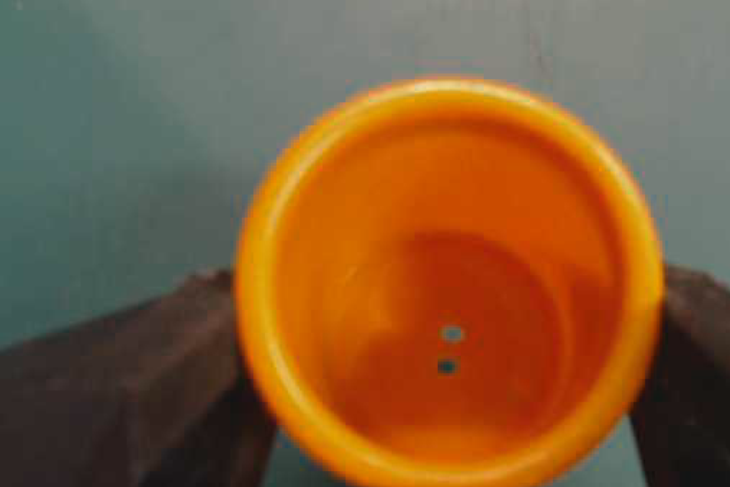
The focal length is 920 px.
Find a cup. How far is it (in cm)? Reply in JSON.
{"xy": [449, 286], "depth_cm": 16.3}
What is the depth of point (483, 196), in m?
0.151
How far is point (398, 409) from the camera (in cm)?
15.8
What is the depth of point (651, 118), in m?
0.202
